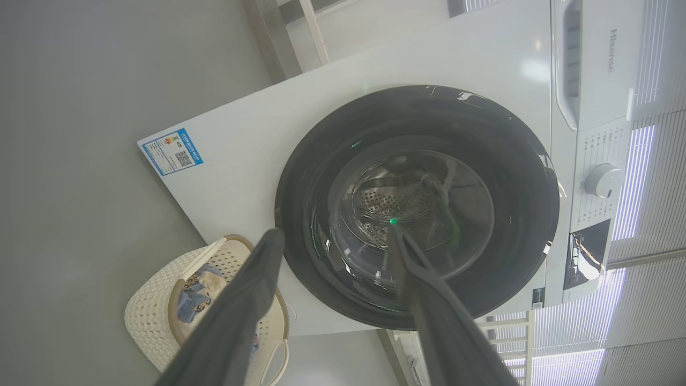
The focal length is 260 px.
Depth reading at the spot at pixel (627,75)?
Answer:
35.5 centimetres
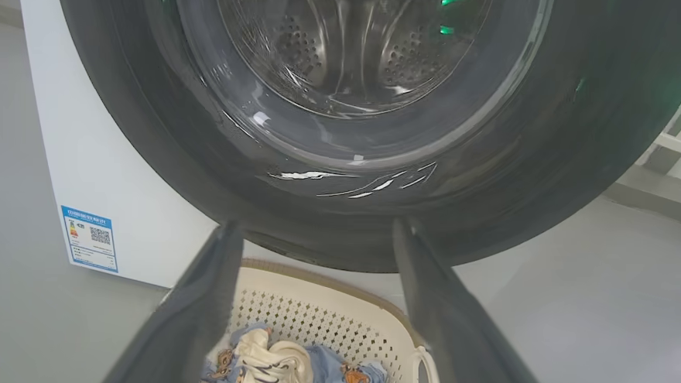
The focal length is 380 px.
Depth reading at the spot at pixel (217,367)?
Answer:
48.0 centimetres
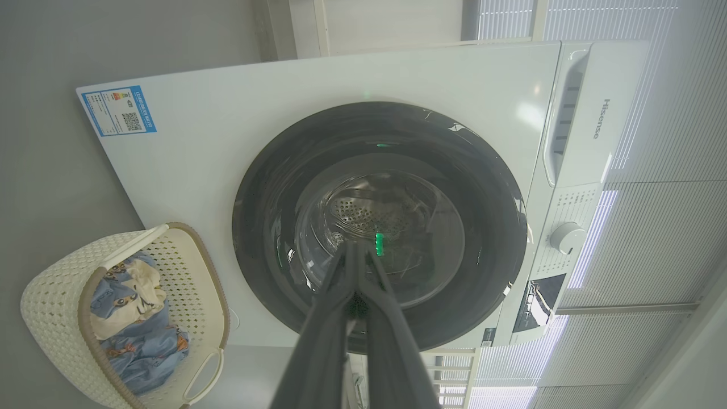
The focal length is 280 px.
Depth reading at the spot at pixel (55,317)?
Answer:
32.0 centimetres
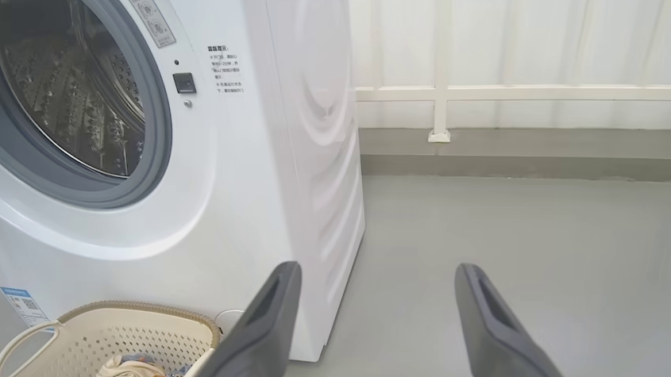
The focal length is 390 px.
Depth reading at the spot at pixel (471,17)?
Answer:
121.8 centimetres
